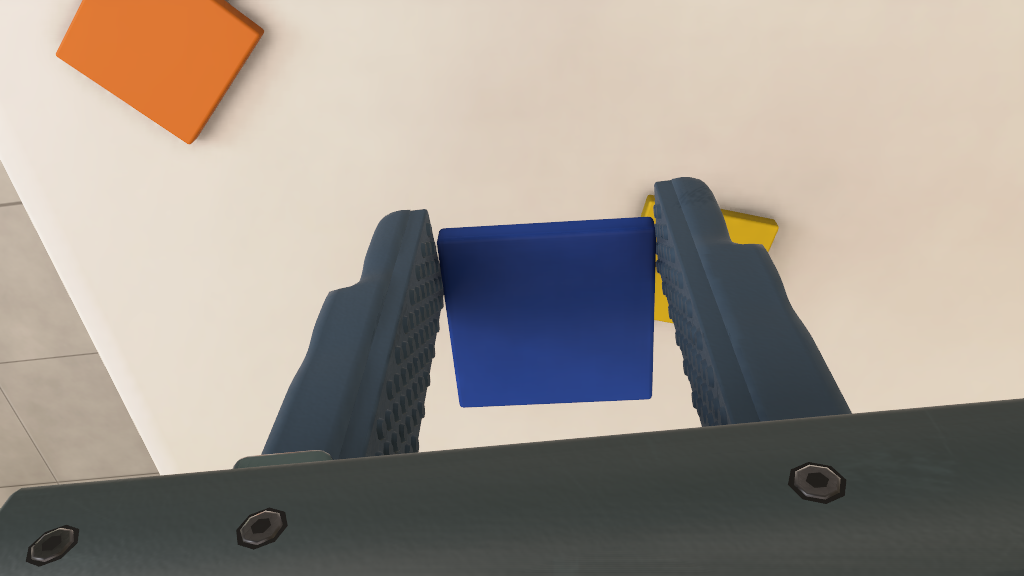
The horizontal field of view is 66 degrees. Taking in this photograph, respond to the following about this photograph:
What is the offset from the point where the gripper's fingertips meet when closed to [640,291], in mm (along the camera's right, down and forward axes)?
(20, 11, 0)

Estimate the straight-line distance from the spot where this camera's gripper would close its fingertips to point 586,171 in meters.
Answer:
0.095

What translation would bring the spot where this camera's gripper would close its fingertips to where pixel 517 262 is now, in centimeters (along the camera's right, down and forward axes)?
(-0.6, 0.5, -0.3)

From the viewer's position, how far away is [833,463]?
7.0 cm

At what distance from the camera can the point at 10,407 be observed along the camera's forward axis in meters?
1.493

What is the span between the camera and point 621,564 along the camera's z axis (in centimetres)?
6.4

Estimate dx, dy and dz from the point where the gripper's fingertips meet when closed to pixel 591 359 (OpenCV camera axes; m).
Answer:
(0.011, 0.026, 0.009)

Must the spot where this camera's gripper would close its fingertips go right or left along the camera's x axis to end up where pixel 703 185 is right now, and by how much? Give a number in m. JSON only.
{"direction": "right", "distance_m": 0.030}

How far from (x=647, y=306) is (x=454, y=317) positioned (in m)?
0.041

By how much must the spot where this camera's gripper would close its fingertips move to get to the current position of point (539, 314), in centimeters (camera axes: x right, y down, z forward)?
(-0.1, 1.6, 0.3)

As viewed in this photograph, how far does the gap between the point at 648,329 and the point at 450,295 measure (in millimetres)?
43

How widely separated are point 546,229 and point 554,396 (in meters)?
0.041

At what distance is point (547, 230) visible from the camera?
0.158 meters

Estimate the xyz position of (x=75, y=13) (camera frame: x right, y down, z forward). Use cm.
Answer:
(-12.7, -8.0, 23.0)

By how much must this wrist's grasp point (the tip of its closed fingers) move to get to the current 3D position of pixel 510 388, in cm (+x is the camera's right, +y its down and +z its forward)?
(-0.7, 3.3, 1.4)

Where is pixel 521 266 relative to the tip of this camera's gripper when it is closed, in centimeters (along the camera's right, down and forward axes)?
(-0.5, 0.6, -0.3)

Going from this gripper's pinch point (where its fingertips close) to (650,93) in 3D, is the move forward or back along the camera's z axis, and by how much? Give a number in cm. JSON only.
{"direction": "forward", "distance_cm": 7.6}

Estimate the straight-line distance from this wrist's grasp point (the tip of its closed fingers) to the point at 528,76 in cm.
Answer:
9.1

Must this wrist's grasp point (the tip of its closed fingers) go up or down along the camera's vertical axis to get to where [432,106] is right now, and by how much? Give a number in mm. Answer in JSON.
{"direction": "up", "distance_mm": 45}

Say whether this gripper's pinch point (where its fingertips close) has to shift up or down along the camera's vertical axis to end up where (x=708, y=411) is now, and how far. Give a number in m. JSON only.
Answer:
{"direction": "down", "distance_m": 0.028}
